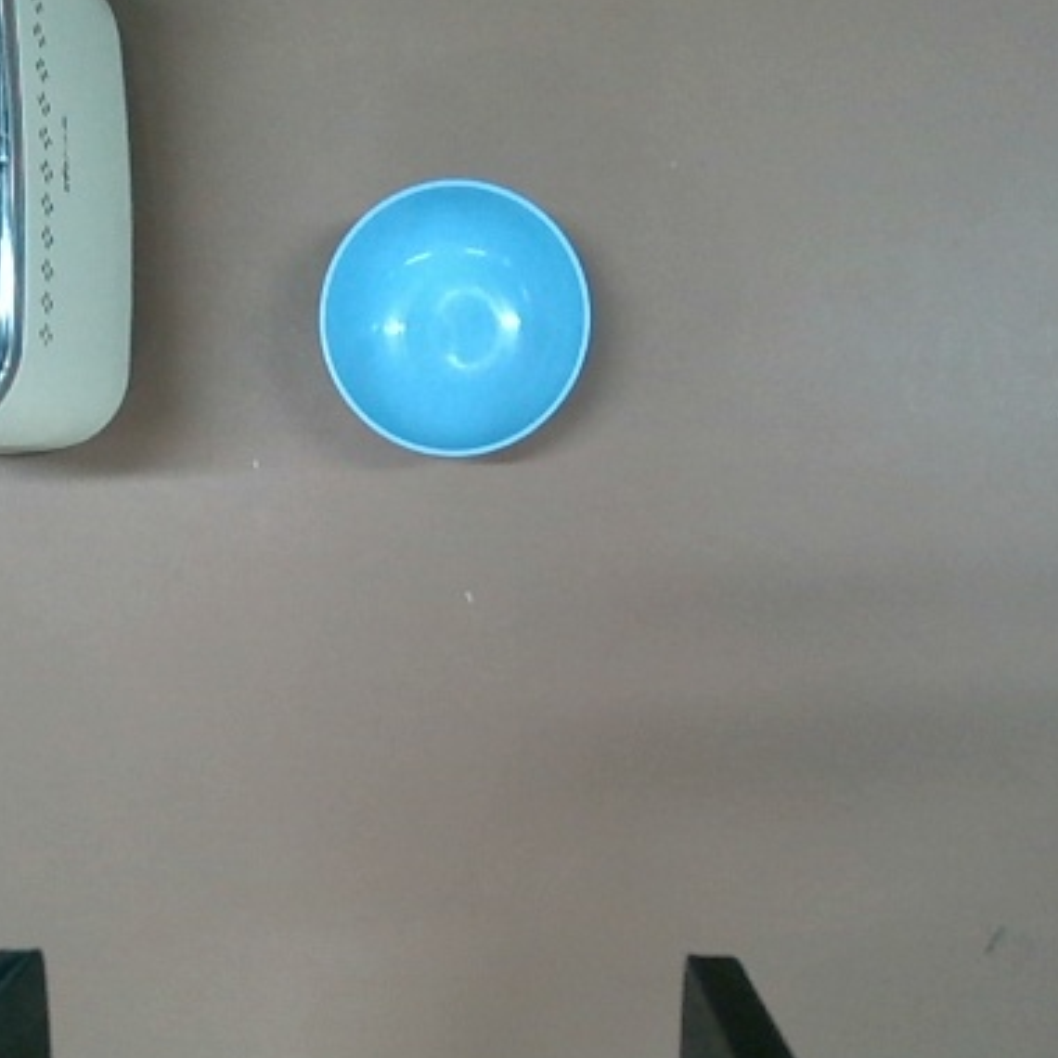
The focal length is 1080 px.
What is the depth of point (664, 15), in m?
0.566
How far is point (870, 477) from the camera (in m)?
0.597
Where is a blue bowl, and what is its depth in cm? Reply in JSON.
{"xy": [458, 293], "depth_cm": 57.8}
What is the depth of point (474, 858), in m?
0.630
